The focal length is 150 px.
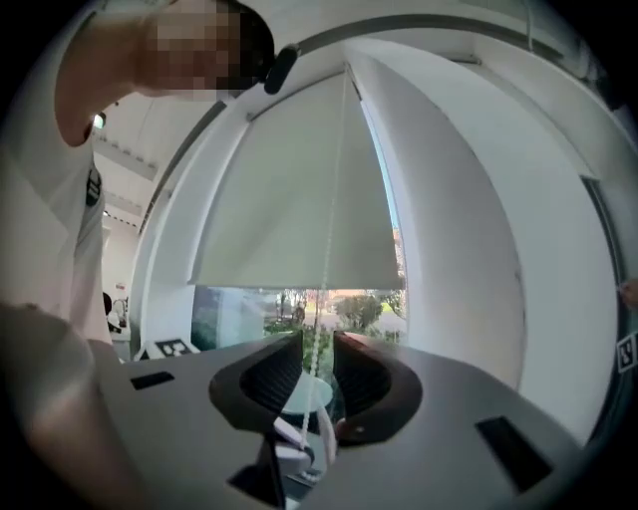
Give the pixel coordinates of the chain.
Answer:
(325,269)

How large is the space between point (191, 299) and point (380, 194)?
770mm

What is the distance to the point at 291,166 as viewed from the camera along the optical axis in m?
0.421

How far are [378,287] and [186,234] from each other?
749 millimetres

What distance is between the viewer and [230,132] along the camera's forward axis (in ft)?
2.325

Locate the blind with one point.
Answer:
(298,198)

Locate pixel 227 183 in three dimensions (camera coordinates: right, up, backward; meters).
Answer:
(-0.425, 0.336, -0.591)

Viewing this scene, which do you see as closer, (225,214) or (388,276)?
(388,276)

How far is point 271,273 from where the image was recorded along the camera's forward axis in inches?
13.48

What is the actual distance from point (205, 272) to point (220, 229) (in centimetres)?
16.8

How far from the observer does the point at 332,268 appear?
0.283 meters

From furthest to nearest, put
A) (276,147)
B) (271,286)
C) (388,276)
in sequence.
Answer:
1. (276,147)
2. (271,286)
3. (388,276)

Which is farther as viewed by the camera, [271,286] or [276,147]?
[276,147]

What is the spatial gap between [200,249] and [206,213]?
18.9 centimetres

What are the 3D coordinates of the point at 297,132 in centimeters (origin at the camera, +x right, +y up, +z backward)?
(-8.6, 47.0, -47.4)

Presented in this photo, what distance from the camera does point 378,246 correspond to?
257 mm

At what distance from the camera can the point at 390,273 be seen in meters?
0.237

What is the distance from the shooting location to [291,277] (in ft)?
1.037

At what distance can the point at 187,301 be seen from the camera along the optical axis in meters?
0.499
